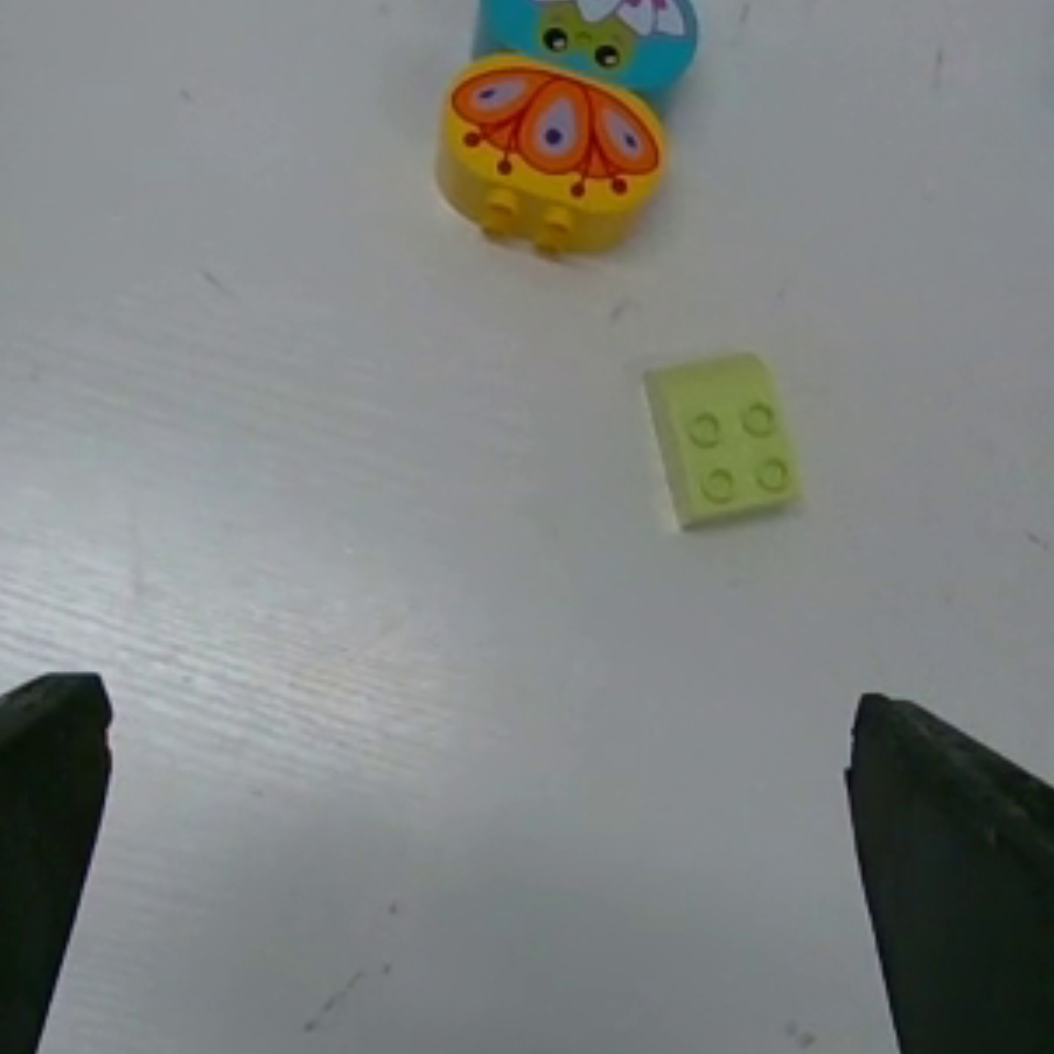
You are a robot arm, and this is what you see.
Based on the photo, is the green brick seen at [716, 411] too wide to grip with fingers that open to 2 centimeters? yes
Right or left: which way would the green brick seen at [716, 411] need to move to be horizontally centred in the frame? left
